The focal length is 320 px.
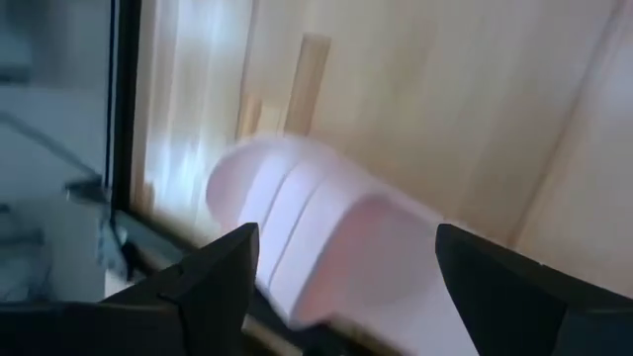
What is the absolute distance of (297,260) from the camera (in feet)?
0.56

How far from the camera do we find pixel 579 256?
165 mm

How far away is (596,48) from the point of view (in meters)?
0.15

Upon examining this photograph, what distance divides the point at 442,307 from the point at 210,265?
0.579 ft

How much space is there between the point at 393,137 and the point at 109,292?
0.39m

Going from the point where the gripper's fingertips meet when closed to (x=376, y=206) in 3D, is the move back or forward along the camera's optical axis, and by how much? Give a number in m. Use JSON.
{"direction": "forward", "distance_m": 0.105}

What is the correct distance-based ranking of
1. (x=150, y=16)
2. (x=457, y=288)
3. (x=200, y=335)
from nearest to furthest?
(x=200, y=335) < (x=457, y=288) < (x=150, y=16)

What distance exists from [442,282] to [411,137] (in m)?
0.09

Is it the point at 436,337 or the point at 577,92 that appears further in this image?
the point at 436,337

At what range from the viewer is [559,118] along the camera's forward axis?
160 mm

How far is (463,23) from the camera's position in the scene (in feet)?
0.57

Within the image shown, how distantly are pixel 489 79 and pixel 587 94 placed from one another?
4.4 cm

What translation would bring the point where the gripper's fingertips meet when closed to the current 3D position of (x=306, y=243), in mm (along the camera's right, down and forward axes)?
(-17, 14, 58)

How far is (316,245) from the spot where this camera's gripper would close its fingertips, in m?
0.06

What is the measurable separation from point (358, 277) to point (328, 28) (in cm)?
17.2

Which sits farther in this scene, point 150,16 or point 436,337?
point 150,16

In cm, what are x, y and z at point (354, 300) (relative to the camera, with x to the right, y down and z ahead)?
(2.6, 8.7, 23.4)

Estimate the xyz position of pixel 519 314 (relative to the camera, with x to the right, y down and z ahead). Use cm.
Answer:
(4.3, 2.9, 6.8)

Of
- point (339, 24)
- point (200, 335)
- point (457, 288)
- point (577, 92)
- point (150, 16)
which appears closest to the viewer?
point (200, 335)

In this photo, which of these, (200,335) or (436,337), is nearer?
(200,335)

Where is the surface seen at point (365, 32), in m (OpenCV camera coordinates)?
(0.029, -0.093, 0.199)

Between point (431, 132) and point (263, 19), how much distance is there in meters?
0.15

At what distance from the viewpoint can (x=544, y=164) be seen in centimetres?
16.6

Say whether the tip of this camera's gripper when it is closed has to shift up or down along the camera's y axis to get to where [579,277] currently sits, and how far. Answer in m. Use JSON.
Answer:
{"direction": "down", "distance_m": 0.032}

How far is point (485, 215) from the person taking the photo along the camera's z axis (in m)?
0.18

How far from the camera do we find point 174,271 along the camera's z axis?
0.229 feet

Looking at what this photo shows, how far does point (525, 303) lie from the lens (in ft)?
0.22
